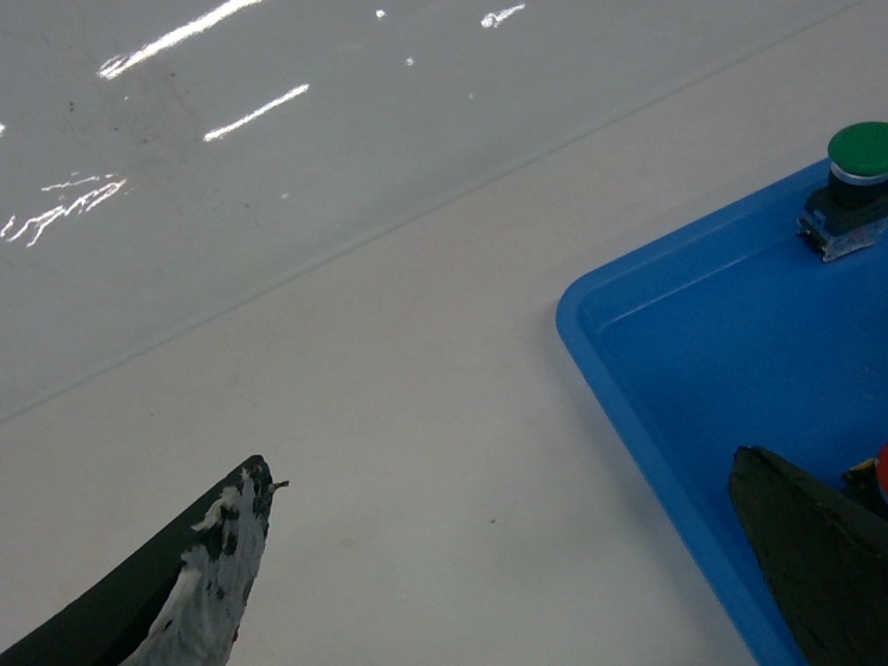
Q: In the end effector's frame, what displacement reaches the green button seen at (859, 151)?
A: 7.9 inches right; 0.4 inches up; 8.8 inches forward
